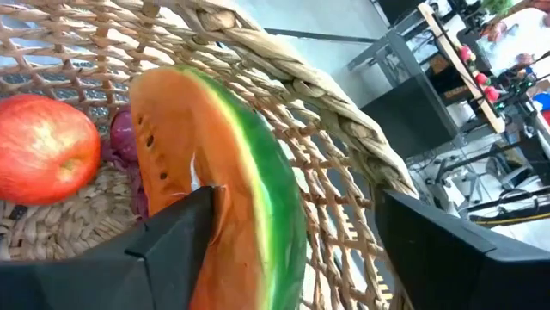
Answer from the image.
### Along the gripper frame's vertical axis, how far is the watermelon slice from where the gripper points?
Up by 0.4 inches

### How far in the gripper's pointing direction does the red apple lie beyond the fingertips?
2.8 inches

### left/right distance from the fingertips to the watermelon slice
Left by 1.1 inches

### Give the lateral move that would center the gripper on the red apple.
Left by 6.1 inches

